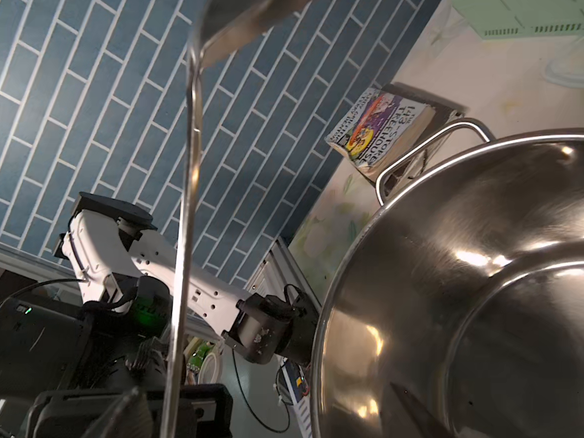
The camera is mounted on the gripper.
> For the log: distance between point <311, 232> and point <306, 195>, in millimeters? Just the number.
122
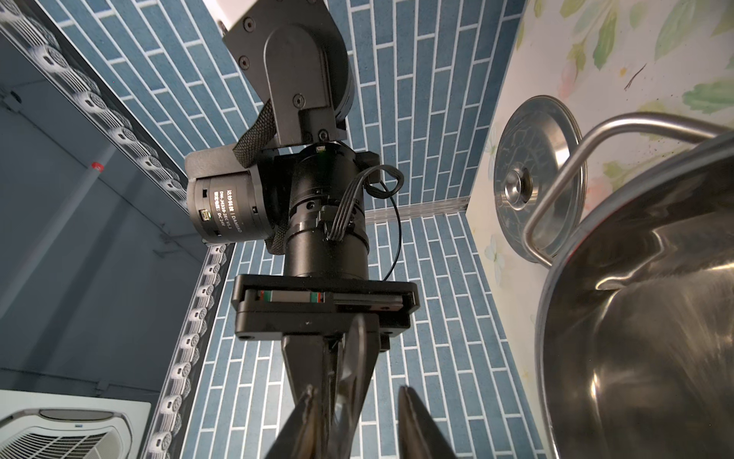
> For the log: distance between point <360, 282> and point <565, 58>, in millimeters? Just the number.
447
